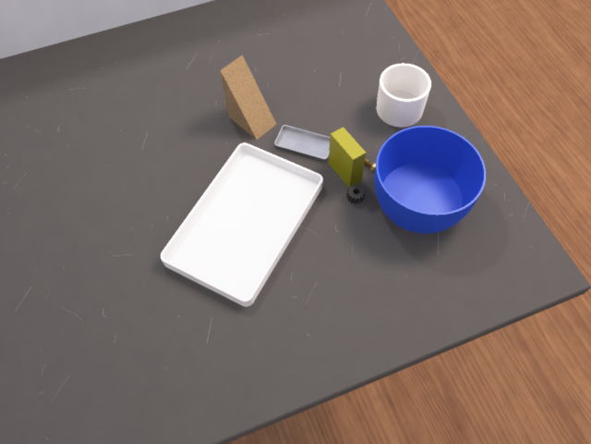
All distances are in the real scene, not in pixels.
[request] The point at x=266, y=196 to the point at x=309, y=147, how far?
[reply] roughly 13 centimeters
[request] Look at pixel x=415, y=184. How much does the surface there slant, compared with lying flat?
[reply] roughly 0 deg
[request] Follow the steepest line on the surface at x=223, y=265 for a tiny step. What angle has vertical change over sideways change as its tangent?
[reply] roughly 0 deg
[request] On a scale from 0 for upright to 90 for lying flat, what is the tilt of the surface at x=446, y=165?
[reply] roughly 20 deg
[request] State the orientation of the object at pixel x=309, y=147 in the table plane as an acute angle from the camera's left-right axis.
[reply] roughly 20 deg
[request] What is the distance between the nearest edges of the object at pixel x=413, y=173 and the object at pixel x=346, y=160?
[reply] roughly 2 centimeters
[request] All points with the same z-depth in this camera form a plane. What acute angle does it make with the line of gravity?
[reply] roughly 60 deg
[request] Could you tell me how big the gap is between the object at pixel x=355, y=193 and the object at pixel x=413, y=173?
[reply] roughly 2 centimeters
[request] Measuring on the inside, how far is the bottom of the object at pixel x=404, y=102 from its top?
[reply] roughly 6 centimeters
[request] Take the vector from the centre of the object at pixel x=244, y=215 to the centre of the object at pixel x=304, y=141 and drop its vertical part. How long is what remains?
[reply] roughly 19 centimeters
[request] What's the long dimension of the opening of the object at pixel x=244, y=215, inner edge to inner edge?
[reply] roughly 25 centimeters
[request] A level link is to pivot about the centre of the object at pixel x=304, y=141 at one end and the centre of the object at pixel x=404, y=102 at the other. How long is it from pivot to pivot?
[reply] roughly 20 centimeters
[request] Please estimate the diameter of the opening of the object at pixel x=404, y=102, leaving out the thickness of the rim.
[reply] roughly 8 centimeters
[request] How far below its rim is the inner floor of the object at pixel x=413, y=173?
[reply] roughly 8 centimeters
